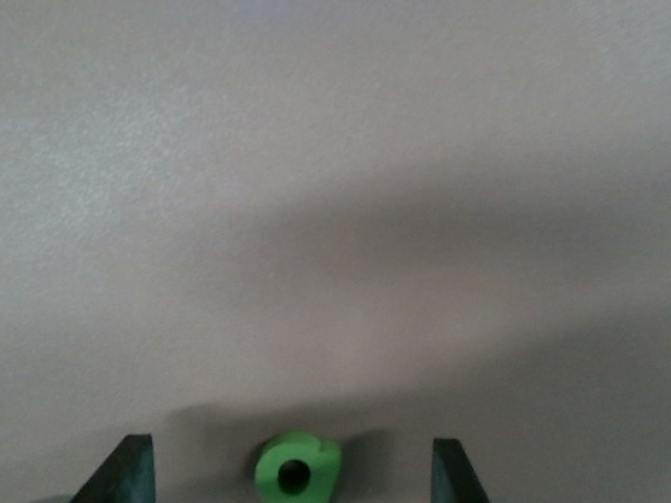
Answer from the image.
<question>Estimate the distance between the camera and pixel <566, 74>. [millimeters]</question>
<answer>162</answer>
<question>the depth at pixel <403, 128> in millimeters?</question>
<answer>164</answer>
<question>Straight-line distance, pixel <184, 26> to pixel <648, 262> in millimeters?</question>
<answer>157</answer>
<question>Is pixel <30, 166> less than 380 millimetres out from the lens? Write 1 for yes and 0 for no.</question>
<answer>1</answer>
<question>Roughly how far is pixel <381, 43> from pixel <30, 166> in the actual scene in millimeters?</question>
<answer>111</answer>
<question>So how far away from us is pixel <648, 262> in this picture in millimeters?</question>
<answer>168</answer>
